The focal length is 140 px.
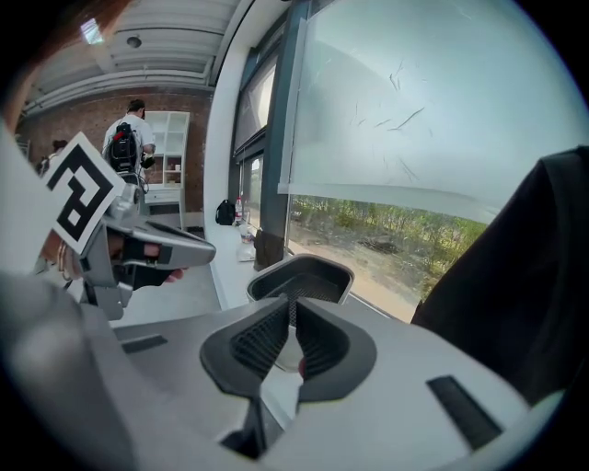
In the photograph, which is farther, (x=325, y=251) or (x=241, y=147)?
(x=241, y=147)

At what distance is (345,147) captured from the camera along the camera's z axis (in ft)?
1.298

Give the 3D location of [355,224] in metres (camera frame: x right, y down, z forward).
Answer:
(0.193, -0.019, 0.418)

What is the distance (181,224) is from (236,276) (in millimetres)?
1769

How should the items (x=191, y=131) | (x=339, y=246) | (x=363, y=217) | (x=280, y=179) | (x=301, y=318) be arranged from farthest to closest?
(x=191, y=131) → (x=280, y=179) → (x=339, y=246) → (x=363, y=217) → (x=301, y=318)

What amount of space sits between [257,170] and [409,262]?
1.100 meters

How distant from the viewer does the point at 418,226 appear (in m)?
0.272

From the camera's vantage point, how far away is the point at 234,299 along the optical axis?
42.8 cm

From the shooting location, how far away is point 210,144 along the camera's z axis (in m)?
1.063

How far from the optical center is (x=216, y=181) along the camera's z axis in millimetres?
1211

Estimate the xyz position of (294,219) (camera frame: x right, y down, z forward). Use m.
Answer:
(-0.004, -0.052, 0.677)

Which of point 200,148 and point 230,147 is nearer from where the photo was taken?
point 230,147

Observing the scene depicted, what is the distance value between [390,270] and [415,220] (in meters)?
0.154

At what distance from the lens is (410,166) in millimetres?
255

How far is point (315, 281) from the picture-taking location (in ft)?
1.208

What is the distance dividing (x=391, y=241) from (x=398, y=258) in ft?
0.162

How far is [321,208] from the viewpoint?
20.68 inches

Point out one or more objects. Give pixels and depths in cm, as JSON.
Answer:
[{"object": "shelves", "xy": [173, 164], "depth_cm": 144.7}]
